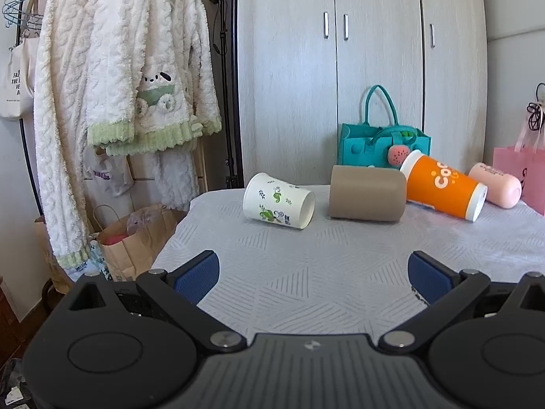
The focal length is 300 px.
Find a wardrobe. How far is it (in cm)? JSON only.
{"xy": [346, 58], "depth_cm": 98.2}
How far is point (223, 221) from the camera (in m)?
0.41
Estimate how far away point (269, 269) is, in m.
0.31
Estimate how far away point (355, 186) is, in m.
0.39
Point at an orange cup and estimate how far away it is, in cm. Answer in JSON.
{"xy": [443, 185], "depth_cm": 41.2}
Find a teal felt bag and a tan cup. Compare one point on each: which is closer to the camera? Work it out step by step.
Teal felt bag: at (379, 143), depth ≈ 87.4 cm
Tan cup: at (366, 194), depth ≈ 39.0 cm
Depths: 39.0 < 87.4
Closer: tan cup
